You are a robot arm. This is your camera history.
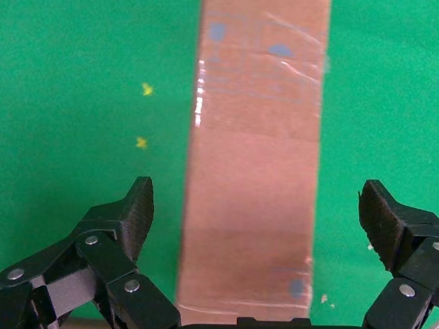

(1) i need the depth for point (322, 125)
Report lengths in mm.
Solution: 369 mm
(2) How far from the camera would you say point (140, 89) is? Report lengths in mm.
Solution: 357 mm
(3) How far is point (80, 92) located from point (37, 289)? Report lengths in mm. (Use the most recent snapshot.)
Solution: 307 mm
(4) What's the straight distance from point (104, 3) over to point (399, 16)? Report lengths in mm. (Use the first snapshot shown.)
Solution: 334 mm
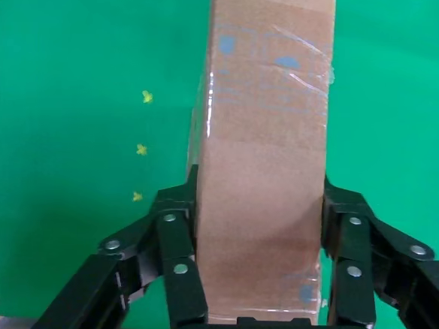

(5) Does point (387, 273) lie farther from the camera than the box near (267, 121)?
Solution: No
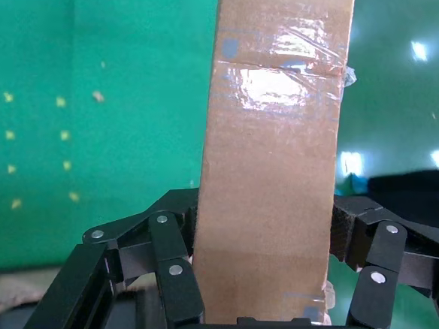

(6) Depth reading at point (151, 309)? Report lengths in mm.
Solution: 467 mm
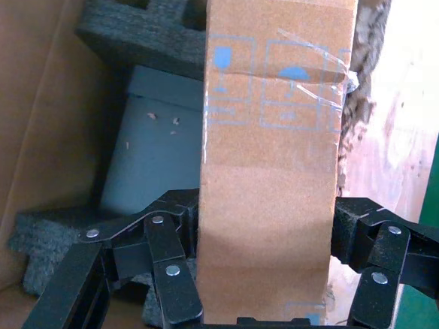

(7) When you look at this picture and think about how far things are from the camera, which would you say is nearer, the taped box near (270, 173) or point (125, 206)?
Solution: The taped box near (270, 173)
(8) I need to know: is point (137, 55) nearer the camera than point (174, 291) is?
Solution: No
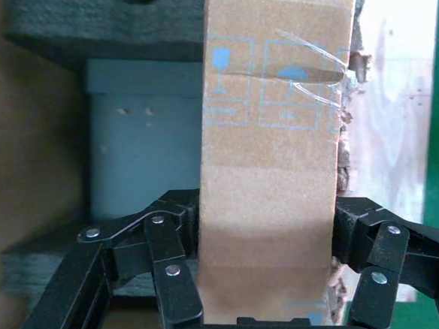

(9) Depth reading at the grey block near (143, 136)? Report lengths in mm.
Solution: 410 mm
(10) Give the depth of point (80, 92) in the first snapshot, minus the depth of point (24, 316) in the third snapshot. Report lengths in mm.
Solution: -144 mm
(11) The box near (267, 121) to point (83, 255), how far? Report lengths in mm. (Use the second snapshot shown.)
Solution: 310 mm
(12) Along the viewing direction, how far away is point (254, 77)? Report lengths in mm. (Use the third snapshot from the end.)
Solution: 122 mm
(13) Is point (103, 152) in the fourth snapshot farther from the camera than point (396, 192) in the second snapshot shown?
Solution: Yes
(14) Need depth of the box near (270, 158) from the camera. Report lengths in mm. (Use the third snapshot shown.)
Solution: 123 mm
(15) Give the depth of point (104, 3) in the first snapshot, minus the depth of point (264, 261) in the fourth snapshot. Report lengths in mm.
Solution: 237 mm
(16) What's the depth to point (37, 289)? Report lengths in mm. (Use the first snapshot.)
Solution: 89 mm
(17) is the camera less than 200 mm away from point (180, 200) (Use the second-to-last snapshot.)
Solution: Yes
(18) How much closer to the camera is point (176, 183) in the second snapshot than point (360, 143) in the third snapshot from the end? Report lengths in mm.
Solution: 664 mm
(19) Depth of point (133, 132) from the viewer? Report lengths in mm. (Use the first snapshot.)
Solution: 355 mm
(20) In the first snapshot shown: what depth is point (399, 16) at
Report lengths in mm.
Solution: 372 mm
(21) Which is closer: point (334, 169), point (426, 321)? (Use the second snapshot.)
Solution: Point (426, 321)
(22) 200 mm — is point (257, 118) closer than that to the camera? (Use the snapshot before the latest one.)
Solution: Yes
